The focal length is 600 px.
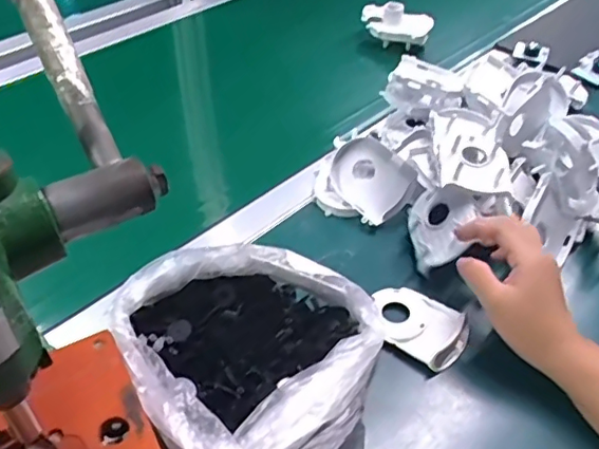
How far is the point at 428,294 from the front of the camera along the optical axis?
504mm

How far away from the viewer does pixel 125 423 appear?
1.175 feet

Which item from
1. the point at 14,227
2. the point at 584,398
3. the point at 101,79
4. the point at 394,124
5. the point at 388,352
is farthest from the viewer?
the point at 101,79

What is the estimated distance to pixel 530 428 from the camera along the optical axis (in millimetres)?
423

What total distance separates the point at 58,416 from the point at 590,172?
0.46m

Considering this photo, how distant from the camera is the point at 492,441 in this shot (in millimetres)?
419

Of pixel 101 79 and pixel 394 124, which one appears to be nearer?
pixel 394 124

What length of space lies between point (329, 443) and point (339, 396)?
3.2 cm

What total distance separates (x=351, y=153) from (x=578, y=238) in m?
0.23

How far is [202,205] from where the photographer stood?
1.24m

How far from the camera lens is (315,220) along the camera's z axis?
22.89 inches

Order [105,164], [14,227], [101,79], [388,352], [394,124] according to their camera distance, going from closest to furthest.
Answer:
[14,227], [105,164], [388,352], [394,124], [101,79]

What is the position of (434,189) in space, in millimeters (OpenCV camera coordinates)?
(120, -31, 531)

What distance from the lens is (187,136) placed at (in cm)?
111.7

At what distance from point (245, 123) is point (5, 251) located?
1398mm

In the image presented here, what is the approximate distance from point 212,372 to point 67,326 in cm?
11.1

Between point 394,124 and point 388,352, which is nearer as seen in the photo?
point 388,352

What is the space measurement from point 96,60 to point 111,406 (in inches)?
33.97

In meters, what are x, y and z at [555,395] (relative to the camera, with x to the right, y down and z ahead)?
(0.186, 0.124, 0.434)

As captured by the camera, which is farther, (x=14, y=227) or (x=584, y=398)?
(x=584, y=398)

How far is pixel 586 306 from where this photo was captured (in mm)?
557

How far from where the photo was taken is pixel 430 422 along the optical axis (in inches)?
17.10

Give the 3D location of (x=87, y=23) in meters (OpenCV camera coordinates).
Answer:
(-0.340, -0.321, 0.970)
